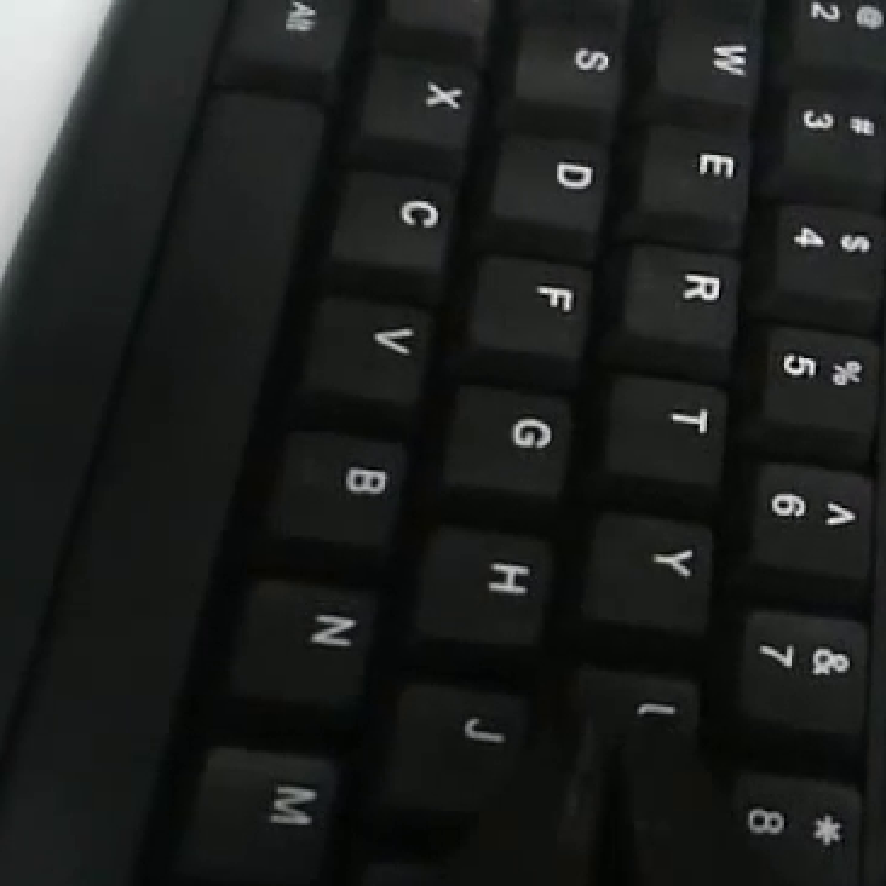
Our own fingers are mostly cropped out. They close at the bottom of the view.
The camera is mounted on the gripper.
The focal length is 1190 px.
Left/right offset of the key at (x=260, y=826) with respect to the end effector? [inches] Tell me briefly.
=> Around 1.4 inches left.
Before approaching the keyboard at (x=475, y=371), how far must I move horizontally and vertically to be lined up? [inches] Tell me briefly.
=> Move 0.6 inches left and 1.6 inches up.
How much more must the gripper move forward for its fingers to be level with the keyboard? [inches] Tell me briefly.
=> 1.8 inches more.
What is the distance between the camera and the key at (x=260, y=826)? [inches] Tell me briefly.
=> It's roughly 4.9 inches from the lens.
